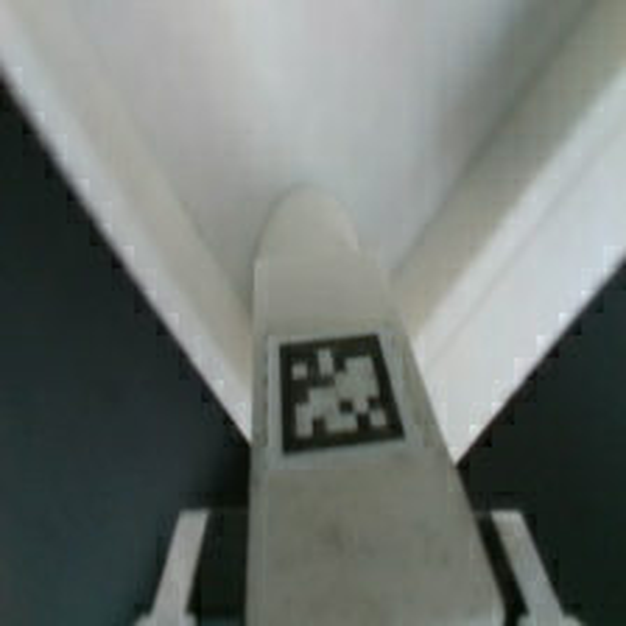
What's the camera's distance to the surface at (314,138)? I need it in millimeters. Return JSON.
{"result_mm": 131}

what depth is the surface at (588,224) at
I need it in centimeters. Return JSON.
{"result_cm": 11.7}

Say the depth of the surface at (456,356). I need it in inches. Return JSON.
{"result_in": 4.9}

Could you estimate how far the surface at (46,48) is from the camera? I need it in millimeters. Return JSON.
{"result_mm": 101}

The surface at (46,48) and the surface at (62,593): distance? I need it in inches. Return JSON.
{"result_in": 4.8}

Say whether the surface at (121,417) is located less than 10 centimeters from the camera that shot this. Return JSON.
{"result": false}

